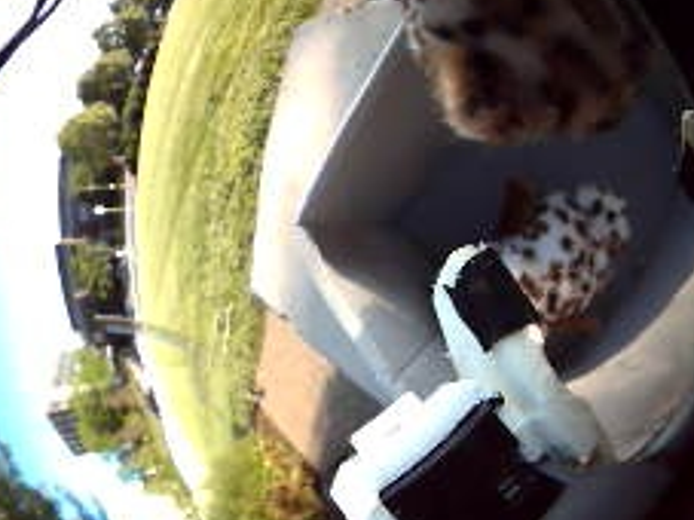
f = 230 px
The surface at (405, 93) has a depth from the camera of 12.2 centimeters.
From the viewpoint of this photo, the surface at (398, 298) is 17.0 centimeters away.
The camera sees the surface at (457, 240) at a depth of 22.3 centimeters.
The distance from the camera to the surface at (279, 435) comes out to 158.0 centimeters.
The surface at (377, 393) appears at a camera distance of 33.1 centimeters.
